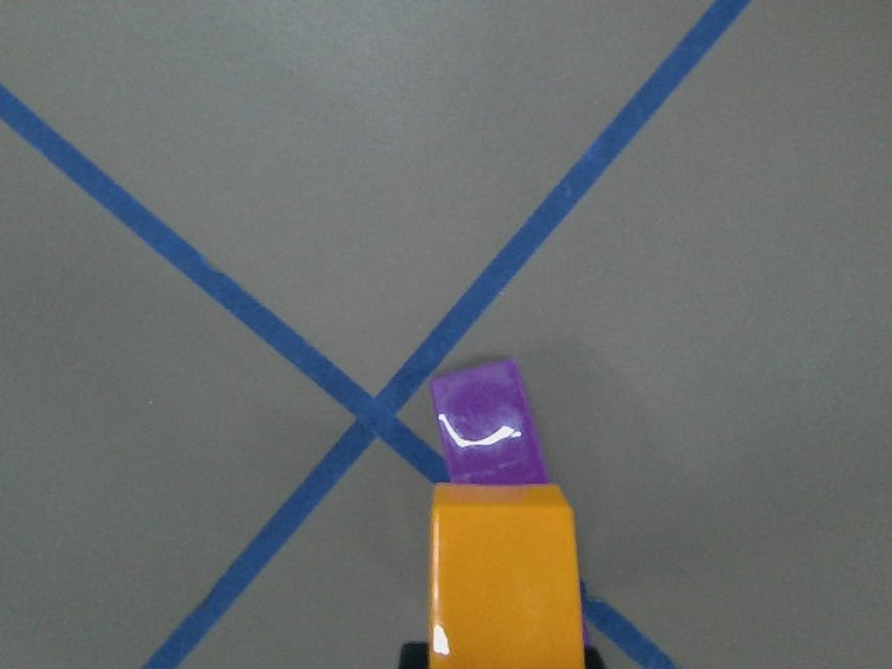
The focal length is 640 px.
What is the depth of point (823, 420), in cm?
23.2
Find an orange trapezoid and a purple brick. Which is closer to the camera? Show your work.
Orange trapezoid: pixel (502, 570), depth ≈ 14.0 cm
Purple brick: pixel (485, 423), depth ≈ 21.1 cm
Compare the depths: 14.0 < 21.1
Closer: orange trapezoid
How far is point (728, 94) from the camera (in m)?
0.232
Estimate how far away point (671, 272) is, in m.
0.233
